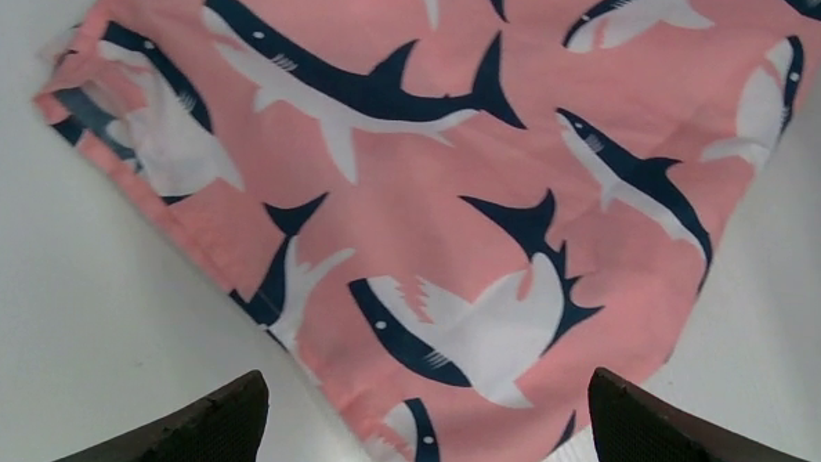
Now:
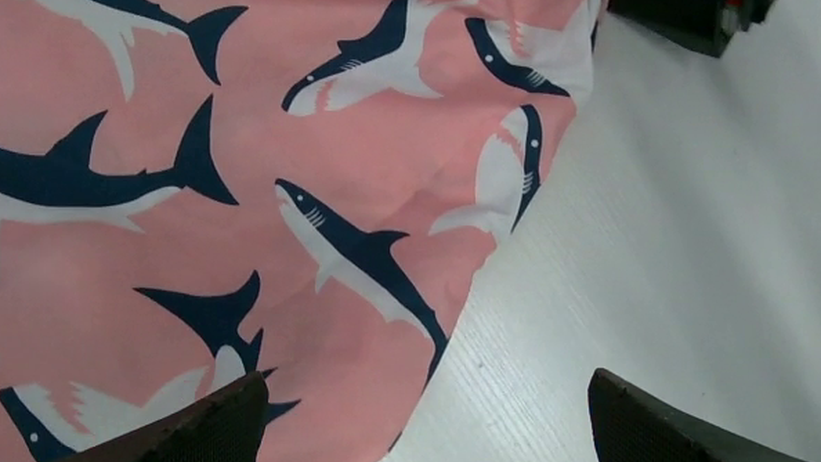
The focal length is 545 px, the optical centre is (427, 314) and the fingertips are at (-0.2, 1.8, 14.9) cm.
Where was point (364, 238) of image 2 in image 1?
[638, 164]
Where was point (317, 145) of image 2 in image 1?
[594, 79]
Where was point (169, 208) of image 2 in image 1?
[471, 127]
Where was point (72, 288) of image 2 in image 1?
[410, 192]
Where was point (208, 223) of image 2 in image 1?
[505, 143]
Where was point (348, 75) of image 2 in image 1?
[621, 12]
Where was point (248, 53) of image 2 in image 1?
out of view
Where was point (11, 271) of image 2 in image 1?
[364, 173]
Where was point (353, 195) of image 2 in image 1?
[626, 125]
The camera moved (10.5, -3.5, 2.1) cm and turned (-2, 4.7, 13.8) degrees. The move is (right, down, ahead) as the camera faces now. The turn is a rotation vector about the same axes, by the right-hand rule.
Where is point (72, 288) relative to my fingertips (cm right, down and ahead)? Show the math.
In image 1: (410, 192)
Lens distortion: small
Without the rotation = (410, 192) rotated by (2, -4.7, -13.8) degrees = (334, 184)
Parallax in x = 334 - 72 = 262 px
Pixels from centre = 334 - 427 = -93 px
Depth = (focal length × move right - pixels from centre × move ahead) / parallax = (545 × 10.5 - (-93) × 2.1) / 262 = (5722.5 - (-195.3)) / 262 = 5917.8 / 262 = 22.6 cm
Right of the camera = (x - centre x) × depth / focal length = (72 - 427) × 22.6 / 545 = -14.7 cm
Down from the camera = (y - centre y) × depth / focal length = (288 - 314) × 22.6 / 545 = -1.1 cm
Offset = (right, down, depth) - fingertips = (-14.7, -1.1, 22.6) - (-0.2, 1.8, 14.9) = (-14.5, -2.9, 7.7) cm
If I closed now, would that point be between the fingertips? no
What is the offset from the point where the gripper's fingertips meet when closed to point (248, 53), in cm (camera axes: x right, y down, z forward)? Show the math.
In image 1: out of view, so can't triangulate
Depth by eye ≈ 26.3 cm
Right of the camera = (x - centre x) × depth / focal length = (248 - 427) × 26.3 / 545 = -8.6 cm
Down from the camera = (y - centre y) × depth / focal length = (53 - 314) × 26.3 / 545 = -12.6 cm
Offset = (right, down, depth) - fingertips = (-8.6, -12.6, 26.3) - (-0.2, 1.8, 14.9) = (-8.4, -14.4, 11.4) cm
If I closed now, would that point be between the fingertips? no
